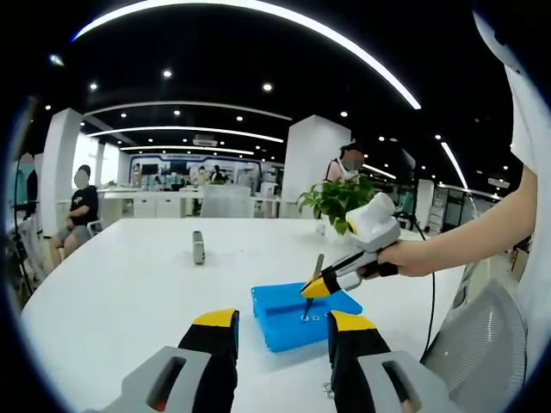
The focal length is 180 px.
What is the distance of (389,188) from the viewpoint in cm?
456.5

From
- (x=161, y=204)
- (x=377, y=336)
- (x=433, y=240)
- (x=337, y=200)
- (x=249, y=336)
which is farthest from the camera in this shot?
(x=161, y=204)

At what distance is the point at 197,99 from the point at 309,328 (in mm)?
4061

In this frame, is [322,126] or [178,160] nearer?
[322,126]

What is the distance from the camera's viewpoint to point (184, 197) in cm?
234.5

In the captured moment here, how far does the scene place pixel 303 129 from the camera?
3.216m

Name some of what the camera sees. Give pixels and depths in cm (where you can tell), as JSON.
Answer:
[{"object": "blue container", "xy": [284, 331]}, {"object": "tweezers", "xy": [318, 266], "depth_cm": 28.3}]

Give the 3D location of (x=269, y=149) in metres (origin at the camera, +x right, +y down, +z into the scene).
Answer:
(-0.497, -2.209, 5.067)

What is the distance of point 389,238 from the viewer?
0.755 ft

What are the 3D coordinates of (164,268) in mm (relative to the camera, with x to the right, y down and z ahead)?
(-325, 122, 400)

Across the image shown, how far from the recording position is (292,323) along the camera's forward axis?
0.292 meters

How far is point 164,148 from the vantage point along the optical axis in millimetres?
4433

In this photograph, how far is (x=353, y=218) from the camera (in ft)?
0.851

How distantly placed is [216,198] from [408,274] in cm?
165.7

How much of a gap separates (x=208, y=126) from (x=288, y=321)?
17.022ft

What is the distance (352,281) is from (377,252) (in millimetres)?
56

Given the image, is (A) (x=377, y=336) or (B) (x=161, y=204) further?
(B) (x=161, y=204)

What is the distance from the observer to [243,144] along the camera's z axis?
4916 mm
